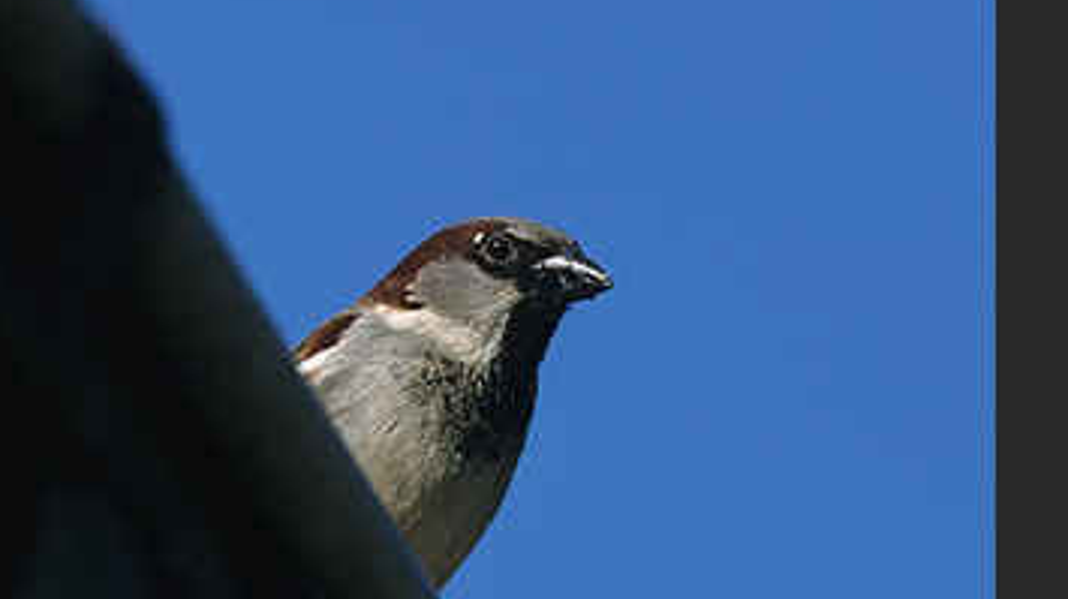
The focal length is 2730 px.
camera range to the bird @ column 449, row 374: 0.511 m
